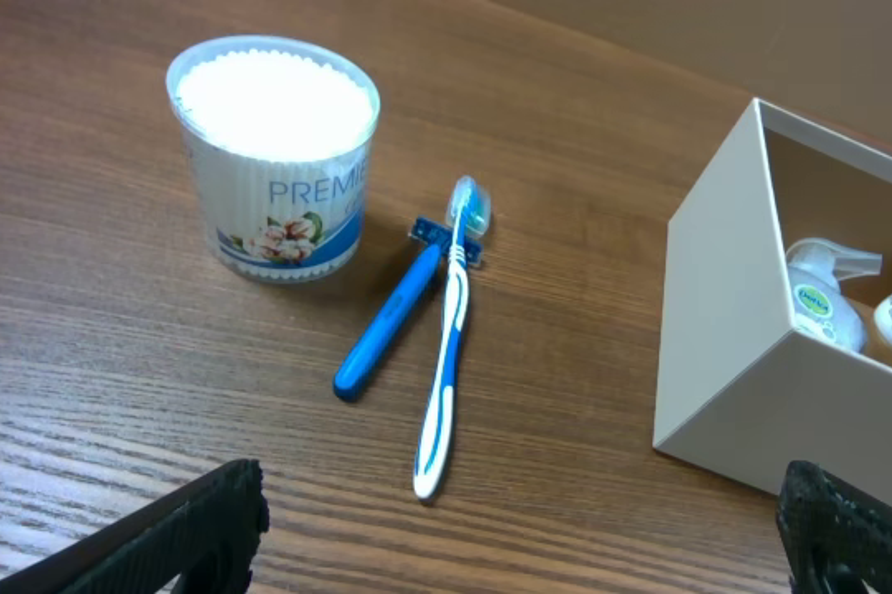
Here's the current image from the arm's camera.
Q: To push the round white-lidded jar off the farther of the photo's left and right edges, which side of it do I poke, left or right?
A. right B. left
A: B
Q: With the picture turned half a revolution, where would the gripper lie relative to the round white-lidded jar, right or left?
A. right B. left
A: B
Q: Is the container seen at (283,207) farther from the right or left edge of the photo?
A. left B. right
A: B
